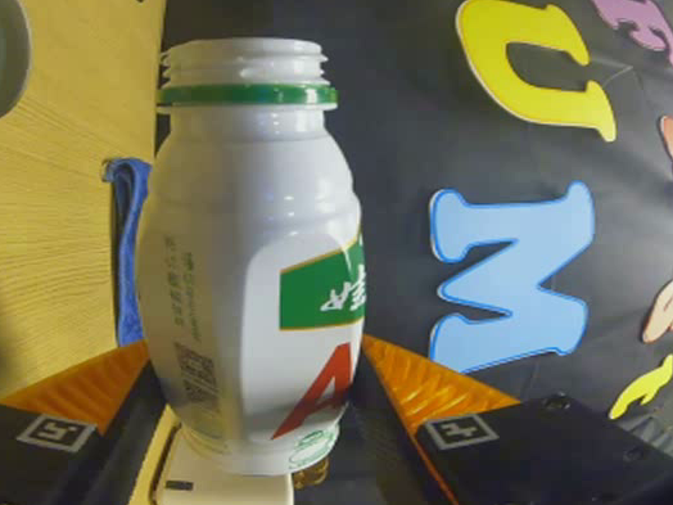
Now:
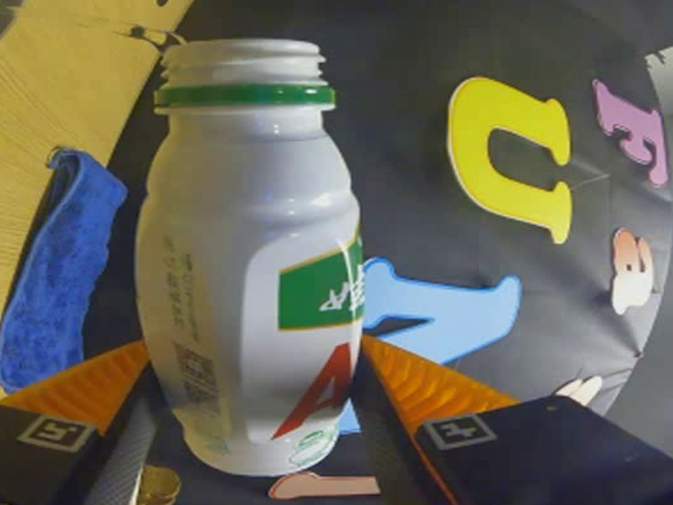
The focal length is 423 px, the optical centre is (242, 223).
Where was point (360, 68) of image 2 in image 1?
[359, 15]
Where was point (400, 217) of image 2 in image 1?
[451, 144]
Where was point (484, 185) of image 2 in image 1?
[519, 97]
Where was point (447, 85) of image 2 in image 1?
[447, 11]
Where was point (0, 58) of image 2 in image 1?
[27, 93]
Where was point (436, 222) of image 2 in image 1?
[486, 142]
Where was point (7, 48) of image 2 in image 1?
[29, 82]
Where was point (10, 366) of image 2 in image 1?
hidden
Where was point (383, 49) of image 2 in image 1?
out of view
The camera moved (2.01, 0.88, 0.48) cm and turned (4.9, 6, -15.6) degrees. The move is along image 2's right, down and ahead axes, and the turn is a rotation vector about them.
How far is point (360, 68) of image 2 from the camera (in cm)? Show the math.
Match in image 1: (359, 15)
Lens distortion: too large to triangulate
Depth ~ 61.8 cm
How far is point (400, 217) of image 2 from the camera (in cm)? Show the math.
Match in image 1: (451, 144)
Lens distortion: too large to triangulate
Depth ~ 53.9 cm
